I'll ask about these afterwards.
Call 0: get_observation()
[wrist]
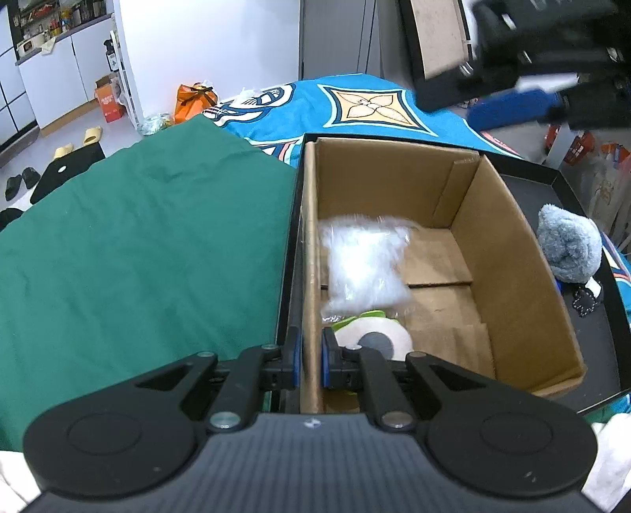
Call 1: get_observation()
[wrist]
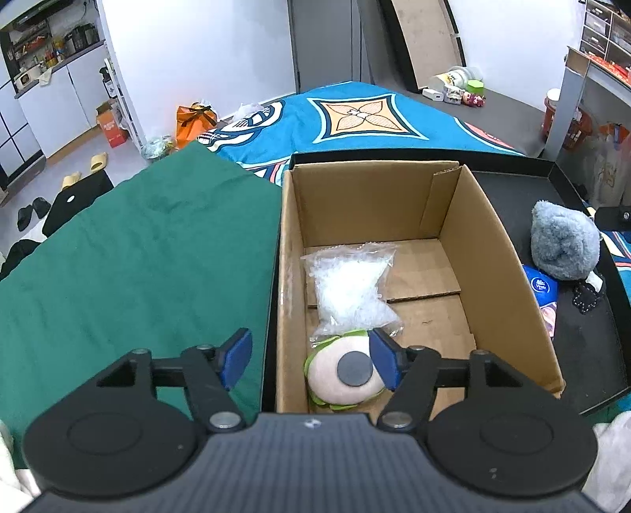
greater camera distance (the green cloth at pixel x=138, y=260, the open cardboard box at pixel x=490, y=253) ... green cloth
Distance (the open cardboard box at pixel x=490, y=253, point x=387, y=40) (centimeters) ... 68
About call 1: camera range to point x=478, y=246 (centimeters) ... 20
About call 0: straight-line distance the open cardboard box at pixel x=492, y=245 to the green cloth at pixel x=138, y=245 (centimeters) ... 34
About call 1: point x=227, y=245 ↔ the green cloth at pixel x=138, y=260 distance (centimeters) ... 12
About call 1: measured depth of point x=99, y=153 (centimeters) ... 147
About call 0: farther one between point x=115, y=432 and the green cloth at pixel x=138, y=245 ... green cloth at pixel x=138, y=245
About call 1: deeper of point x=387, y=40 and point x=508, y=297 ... point x=387, y=40
